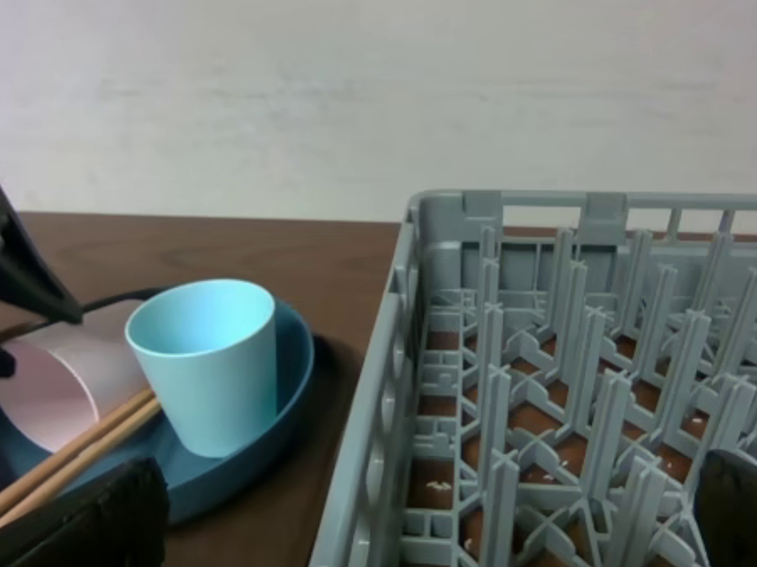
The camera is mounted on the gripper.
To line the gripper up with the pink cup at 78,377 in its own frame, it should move 186 mm to the left and 89 mm down.
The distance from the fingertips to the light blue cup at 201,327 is 255 mm.
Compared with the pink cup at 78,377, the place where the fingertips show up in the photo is lower.
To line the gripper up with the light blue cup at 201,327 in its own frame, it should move 128 mm to the left and 74 mm down.
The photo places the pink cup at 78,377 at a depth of 294 mm.
